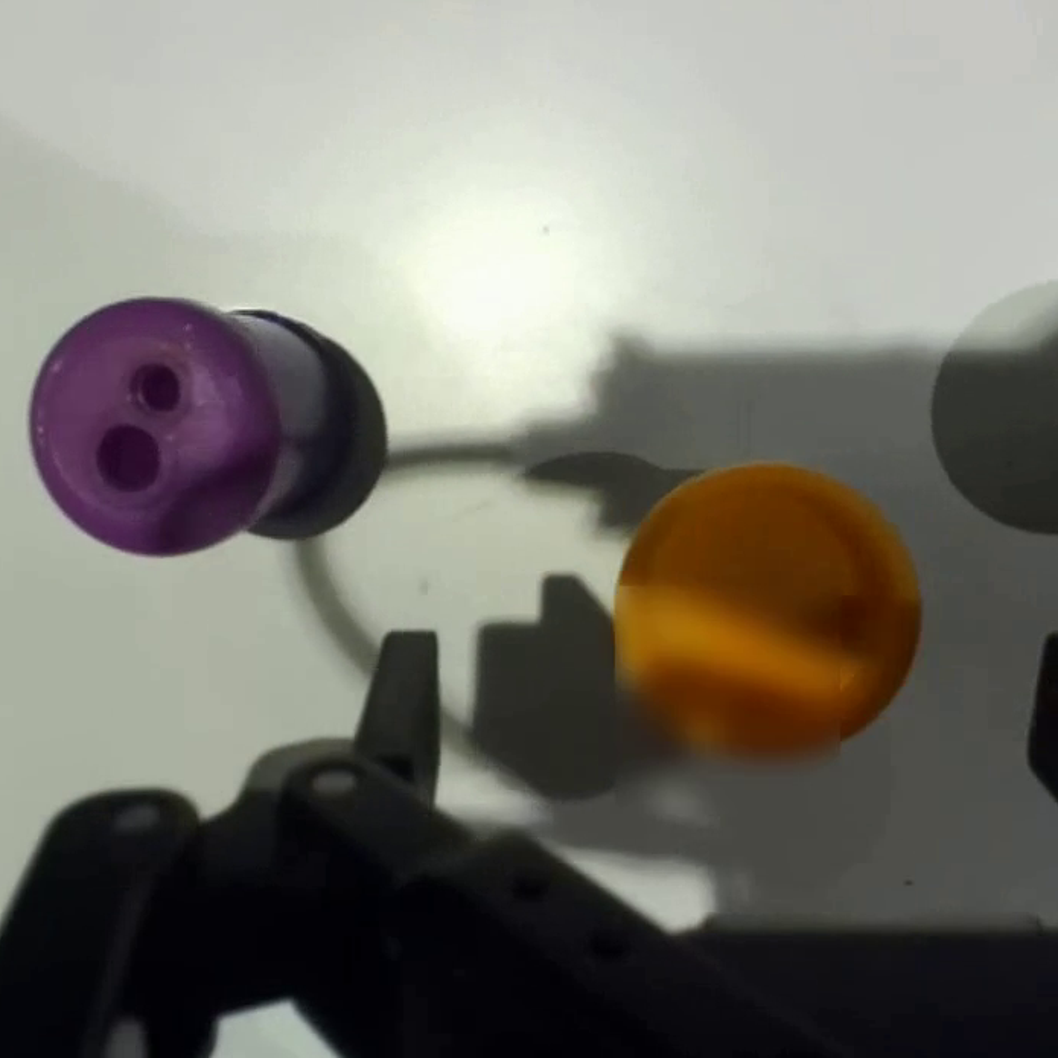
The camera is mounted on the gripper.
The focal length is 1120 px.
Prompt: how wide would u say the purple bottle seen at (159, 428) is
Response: 4.2cm or so.

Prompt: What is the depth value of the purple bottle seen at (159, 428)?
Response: 19.1cm or so.

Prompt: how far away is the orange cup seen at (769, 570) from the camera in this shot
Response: It's roughly 18.9cm from the lens.

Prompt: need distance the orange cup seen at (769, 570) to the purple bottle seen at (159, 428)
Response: Around 10.6cm.

